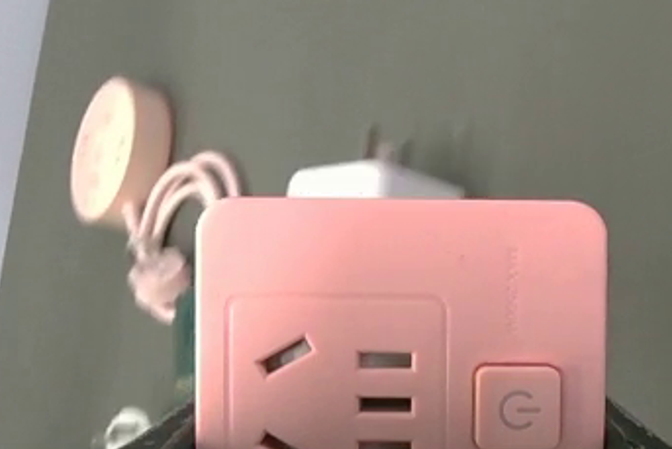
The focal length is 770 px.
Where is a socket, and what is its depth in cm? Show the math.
Position in the image: (400, 355)
Opposite edges: (196, 401), (604, 401)
Size in the image = 604 - 196 = 408 px
Real size: about 5.8 cm
Depth = focal length * real size / size in the image = 770 * 5.8 / 408 = 10.9 cm
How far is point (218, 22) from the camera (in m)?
0.50
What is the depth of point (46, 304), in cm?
65.4
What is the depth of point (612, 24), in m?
0.28
